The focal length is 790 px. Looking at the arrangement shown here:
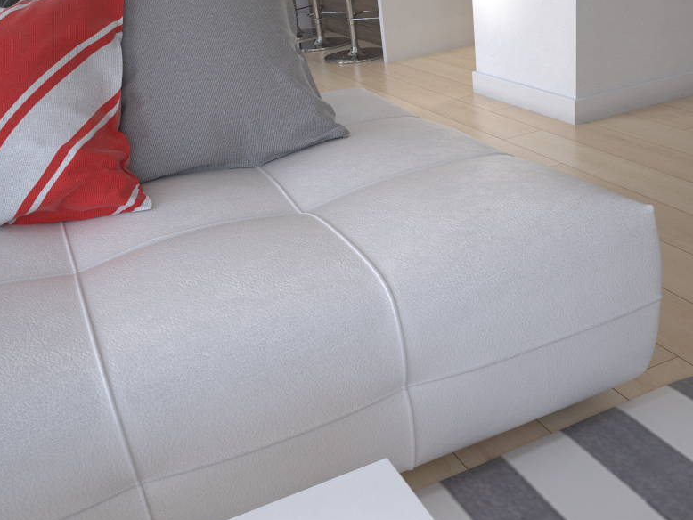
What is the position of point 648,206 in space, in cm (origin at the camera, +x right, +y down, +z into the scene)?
(50, -9, 130)

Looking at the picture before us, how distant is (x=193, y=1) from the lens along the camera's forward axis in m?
1.64

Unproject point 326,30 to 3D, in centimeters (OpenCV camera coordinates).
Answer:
(-15, -170, 595)

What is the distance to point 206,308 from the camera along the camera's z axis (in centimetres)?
113

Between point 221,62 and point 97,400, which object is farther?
point 221,62

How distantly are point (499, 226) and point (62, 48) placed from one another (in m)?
0.88

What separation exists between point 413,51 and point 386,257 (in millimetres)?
3664

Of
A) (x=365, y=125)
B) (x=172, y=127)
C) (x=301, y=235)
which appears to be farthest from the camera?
(x=365, y=125)

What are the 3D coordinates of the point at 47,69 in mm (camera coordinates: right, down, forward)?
(-545, -348, 1482)

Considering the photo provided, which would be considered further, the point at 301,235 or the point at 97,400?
the point at 301,235

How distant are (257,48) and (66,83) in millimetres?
386

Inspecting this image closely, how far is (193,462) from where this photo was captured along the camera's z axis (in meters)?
1.10

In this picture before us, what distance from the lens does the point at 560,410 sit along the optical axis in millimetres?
1484

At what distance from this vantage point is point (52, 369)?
1.05 metres

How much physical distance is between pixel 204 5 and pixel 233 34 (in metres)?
0.08

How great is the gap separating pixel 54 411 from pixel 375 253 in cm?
51

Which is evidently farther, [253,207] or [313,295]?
[253,207]

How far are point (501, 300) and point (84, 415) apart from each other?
2.04 ft

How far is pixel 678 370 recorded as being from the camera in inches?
60.8

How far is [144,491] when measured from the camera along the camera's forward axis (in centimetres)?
110

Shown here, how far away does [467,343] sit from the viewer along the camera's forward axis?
1.21 meters

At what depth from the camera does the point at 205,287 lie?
117 cm

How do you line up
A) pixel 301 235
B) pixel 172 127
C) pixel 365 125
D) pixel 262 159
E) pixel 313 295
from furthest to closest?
pixel 365 125, pixel 262 159, pixel 172 127, pixel 301 235, pixel 313 295
